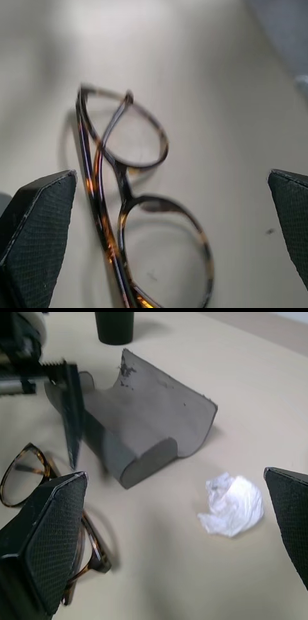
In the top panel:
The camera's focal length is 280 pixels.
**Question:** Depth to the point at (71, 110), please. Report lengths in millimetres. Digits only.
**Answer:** 162

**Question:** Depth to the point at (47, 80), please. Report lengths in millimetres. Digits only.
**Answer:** 172

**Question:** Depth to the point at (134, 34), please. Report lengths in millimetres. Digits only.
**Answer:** 196

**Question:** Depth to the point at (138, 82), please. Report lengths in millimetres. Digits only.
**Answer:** 175

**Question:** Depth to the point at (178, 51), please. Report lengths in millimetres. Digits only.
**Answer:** 191

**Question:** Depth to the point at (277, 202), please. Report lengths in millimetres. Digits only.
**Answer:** 97

